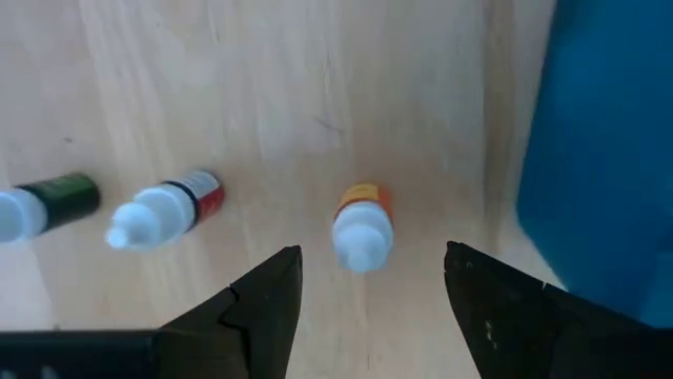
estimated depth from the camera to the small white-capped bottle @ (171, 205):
0.10 m
